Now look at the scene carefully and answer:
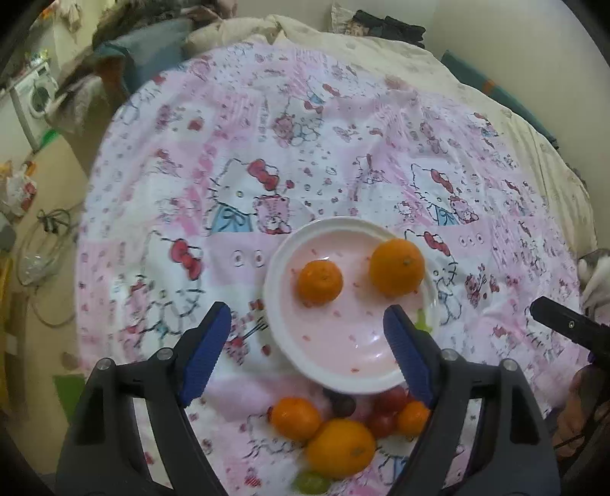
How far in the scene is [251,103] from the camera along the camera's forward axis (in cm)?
38.5

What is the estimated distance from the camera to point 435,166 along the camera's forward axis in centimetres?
39.7

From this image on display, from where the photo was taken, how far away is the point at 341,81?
52.1 cm

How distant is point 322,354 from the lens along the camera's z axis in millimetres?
212

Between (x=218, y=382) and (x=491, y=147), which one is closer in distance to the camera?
(x=218, y=382)

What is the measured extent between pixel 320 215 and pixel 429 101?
2.141 ft

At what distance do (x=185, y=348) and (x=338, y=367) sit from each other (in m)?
0.17

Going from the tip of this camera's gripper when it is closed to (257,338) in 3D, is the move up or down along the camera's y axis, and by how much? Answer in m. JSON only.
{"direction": "down", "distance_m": 0.052}

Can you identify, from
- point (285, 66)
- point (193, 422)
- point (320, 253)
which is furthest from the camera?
point (285, 66)

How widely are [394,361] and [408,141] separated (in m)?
0.42

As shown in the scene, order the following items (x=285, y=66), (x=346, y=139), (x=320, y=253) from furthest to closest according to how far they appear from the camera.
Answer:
(x=285, y=66) > (x=346, y=139) > (x=320, y=253)

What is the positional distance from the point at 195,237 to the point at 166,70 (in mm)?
347

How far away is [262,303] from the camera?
0.22 meters

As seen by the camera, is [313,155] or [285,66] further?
[285,66]

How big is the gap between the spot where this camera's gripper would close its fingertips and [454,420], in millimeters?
100

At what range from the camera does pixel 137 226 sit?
0.22 metres

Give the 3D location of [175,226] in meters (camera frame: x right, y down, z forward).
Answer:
(-0.145, -0.021, 0.233)

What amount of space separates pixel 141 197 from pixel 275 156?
0.669ft

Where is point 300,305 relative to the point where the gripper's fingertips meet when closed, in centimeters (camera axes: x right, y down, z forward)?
(-0.5, 2.8, 10.8)

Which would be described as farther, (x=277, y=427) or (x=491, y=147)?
(x=491, y=147)

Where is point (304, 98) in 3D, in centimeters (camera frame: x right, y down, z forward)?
(-0.4, -29.2, 40.5)

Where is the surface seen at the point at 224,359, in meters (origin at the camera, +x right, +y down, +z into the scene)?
(-0.075, 0.105, 0.189)

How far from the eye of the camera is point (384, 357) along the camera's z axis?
22.0 cm

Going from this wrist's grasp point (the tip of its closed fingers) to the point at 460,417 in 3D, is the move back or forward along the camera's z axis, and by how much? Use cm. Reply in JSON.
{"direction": "back", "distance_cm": 9.1}

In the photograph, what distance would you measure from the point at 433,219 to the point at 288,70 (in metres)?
0.46

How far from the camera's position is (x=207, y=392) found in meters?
0.17

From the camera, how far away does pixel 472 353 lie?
0.729 feet
